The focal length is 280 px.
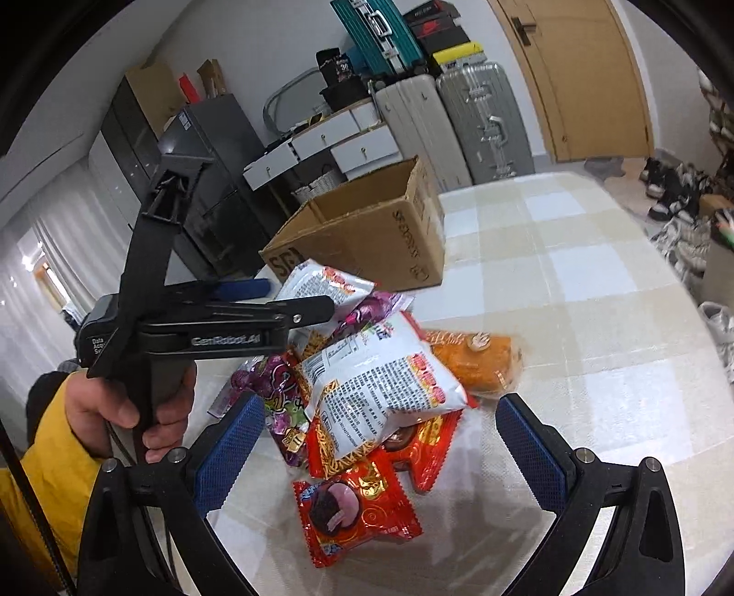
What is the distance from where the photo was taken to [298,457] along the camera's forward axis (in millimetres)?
186

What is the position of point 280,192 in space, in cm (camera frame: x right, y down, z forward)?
(-70.9, -89.8, 181.2)

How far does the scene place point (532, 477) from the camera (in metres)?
0.069

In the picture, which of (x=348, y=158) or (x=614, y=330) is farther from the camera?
(x=348, y=158)

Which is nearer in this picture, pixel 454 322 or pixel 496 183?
pixel 454 322

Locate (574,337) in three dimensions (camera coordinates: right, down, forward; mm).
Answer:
(152, 16, 181)

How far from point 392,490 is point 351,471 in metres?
0.027

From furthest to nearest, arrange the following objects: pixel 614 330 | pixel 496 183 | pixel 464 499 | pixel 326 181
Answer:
pixel 326 181, pixel 496 183, pixel 614 330, pixel 464 499

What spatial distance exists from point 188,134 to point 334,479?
2335mm

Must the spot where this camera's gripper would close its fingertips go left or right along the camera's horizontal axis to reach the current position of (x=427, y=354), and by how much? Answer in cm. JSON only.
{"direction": "right", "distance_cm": 2.8}

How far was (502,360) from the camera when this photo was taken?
16.5cm

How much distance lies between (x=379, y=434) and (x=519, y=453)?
8.5cm

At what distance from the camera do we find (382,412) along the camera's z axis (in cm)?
14.5

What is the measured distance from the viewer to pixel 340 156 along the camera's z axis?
4.732 ft

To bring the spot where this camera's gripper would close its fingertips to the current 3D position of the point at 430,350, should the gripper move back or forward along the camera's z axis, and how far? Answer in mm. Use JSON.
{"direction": "forward", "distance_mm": 43}

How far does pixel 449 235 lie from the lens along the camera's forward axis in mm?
364

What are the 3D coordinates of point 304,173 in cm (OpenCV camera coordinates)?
(-52.3, -100.0, 174.5)

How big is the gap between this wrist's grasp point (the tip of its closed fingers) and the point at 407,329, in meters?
0.062

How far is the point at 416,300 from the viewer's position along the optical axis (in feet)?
0.970

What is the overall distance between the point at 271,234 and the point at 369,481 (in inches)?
83.87

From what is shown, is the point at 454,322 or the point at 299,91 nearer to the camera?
the point at 454,322

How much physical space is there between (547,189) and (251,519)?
56.3 cm

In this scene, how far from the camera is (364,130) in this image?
132.4 cm

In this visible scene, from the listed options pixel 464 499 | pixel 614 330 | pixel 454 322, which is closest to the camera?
pixel 464 499

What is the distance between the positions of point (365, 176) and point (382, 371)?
33.1cm

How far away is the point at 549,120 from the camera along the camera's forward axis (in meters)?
1.320

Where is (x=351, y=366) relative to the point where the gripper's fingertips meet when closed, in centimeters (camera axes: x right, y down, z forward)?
(-1.7, -0.8, 3.2)
